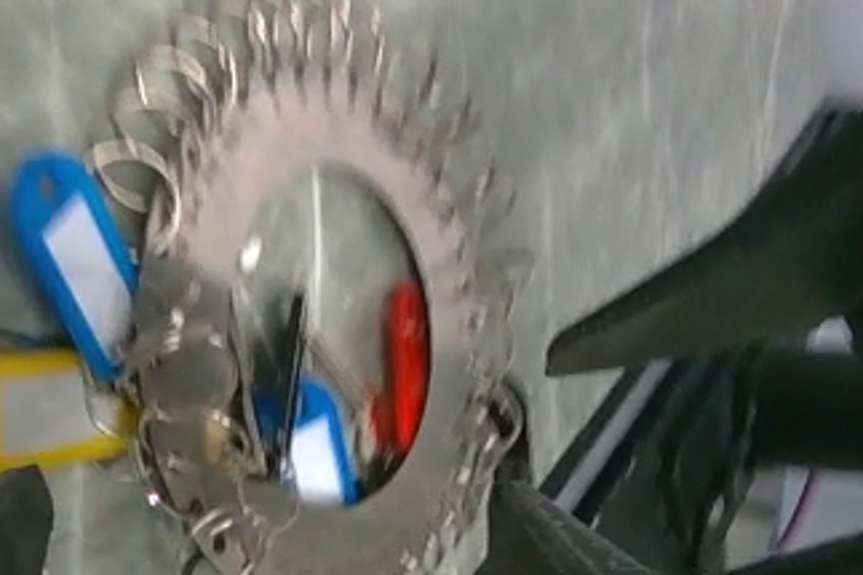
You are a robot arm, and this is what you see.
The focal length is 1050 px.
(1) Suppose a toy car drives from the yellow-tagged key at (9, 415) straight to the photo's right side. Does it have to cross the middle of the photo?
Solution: Yes.
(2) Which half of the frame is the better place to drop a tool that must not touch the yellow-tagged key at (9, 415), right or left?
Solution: Right.
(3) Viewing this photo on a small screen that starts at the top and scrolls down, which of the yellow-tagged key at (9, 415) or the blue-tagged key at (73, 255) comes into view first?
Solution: The blue-tagged key.
